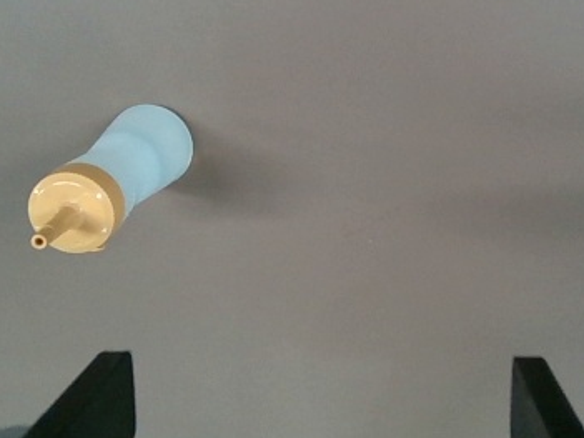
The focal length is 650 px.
If you stood in front of the camera facing into its lens, which hand would be on the side of the bottle near 142,154: right or left?
A: left
B: right
B: right
To slide the bottle near 142,154 away from the centre of the photo, which side of it should you push on, left or right?
A: right
B: left
A: right
